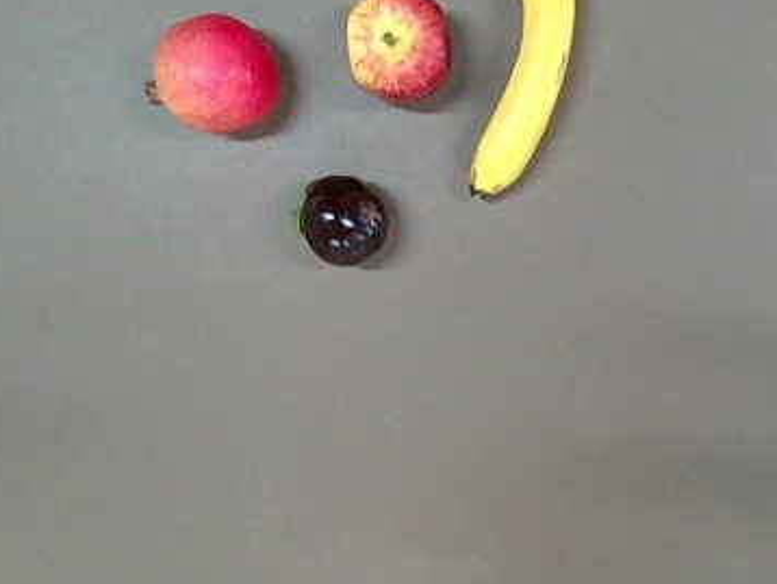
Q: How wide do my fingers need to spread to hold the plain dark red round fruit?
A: 59 millimetres
